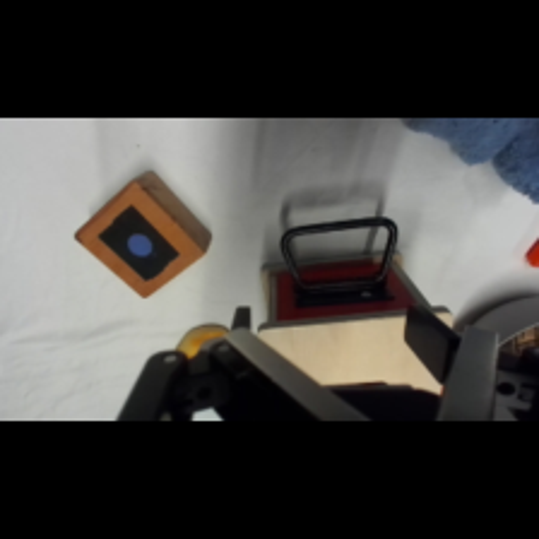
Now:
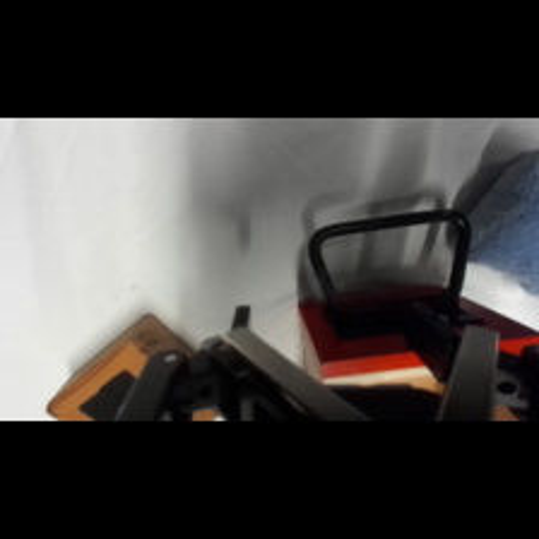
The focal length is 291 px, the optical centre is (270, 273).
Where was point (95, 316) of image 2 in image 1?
[107, 169]
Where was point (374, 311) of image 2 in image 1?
moved
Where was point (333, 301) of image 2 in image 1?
moved
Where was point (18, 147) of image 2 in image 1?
out of view
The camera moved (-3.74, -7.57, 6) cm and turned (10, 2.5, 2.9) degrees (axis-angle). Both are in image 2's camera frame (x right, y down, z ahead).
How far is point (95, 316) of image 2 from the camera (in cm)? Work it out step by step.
Match in image 1: (107, 169)
Lens distortion: small
Corrected for the turn = (107, 169) rotated by (-10, -2.5, -2.9) degrees = (94, 230)
Parallax in y = 230 - 316 = -86 px
Pixels from centre = 230 - 273 = -43 px
Depth = (focal length * move down - pixels from centre * move ahead) / parallax = (291 * (-7.57) - (-43) * 6) / (-86) = (-2202.87 - (-258)) / (-86) = -1944.87 / (-86) = 22.6 cm
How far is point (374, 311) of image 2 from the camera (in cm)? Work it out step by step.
Match in image 1: it moved, so can't triangulate
Estimated depth: about 19.2 cm
